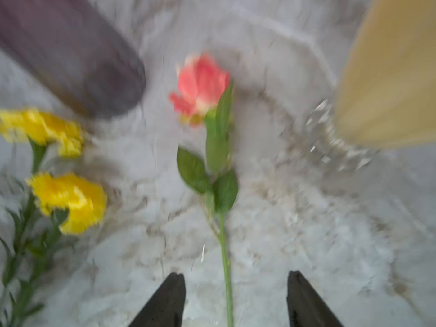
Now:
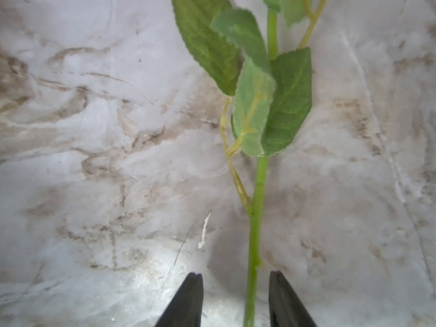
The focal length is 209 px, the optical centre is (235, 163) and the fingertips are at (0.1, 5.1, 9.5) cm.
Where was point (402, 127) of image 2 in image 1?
[283, 191]
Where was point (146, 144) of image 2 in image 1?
[173, 217]
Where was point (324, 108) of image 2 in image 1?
[248, 188]
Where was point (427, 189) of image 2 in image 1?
[299, 217]
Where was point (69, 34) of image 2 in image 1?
[138, 175]
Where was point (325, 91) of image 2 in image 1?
[247, 181]
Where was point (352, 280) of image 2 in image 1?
[274, 266]
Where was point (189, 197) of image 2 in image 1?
[194, 238]
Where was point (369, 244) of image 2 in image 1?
[278, 246]
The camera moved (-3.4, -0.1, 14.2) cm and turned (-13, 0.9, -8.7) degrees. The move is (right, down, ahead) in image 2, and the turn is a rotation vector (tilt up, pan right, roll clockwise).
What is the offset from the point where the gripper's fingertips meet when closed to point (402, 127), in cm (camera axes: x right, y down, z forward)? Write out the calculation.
Match in image 1: (283, 191)
Lens distortion: small
Without the rotation = (283, 191) rotated by (13, -0.9, 8.7) degrees = (278, 150)
Parallax in x = 278 - 402 = -124 px
Pixels from centre = 278 - 235 = 43 px
Depth = (focal length * move right - pixels from centre * move ahead) / parallax = (209 * (-3.4) - 43 * 14.2) / (-124) = (-710.6 - 610.6) / (-124) = -1321.2 / (-124) = 10.7 cm
Right of the camera = (x - centre x) * depth / focal length = (402 - 235) * 10.7 / 209 = 8.5 cm
Down from the camera = (y - centre y) * depth / focal length = (127 - 163) * 10.7 / 209 = -1.8 cm
From the fingertips = (right, down, depth) - fingertips = (8.5, -1.8, 10.7) - (0.1, 5.1, 9.5) = (8.4, -6.9, 1.2) cm
If I closed now, would that point be between the fingertips? no
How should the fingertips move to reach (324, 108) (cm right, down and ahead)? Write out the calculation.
Match in image 1: (248, 188)
Lens distortion: small
Without the rotation = (248, 188) rotated by (13, -0.9, 8.7) degrees = (244, 142)
Parallax in x = 244 - 324 = -80 px
Pixels from centre = 244 - 235 = 9 px
Depth = (focal length * move right - pixels from centre * move ahead) / parallax = (209 * (-3.4) - 9 * 14.2) / (-80) = (-710.6 - 127.8) / (-80) = -838.4 / (-80) = 10.5 cm
Right of the camera ≈ 4.5 cm
Down from the camera ≈ -2.6 cm
From the fingertips = (right, down, depth) - fingertips = (4.5, -2.6, 10.5) - (0.1, 5.1, 9.5) = (4.4, -7.7, 1.0) cm
If I closed now, would that point be between the fingertips? no
